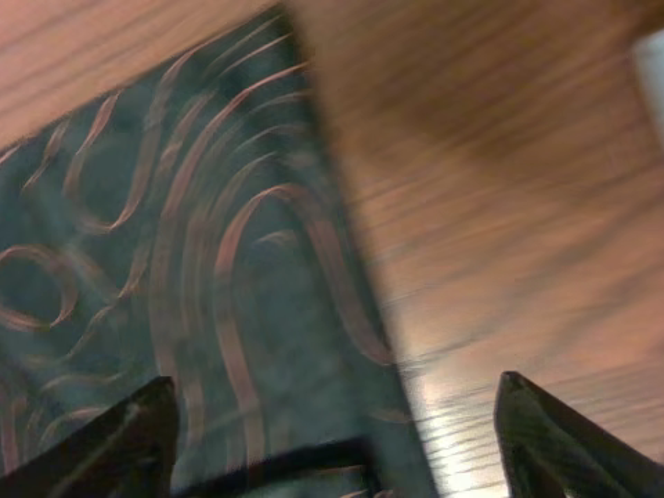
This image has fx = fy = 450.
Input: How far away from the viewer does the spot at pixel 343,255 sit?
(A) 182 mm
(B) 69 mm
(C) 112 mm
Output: (A)
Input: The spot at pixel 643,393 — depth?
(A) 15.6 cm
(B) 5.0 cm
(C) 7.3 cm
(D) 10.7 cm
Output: (A)
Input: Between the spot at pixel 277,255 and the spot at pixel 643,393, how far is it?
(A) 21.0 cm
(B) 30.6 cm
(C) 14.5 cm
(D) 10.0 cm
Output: (C)
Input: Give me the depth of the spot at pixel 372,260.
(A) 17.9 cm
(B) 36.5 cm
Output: (A)
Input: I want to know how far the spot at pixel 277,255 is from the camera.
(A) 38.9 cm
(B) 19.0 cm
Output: (B)
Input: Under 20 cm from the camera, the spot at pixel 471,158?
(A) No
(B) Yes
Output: (B)
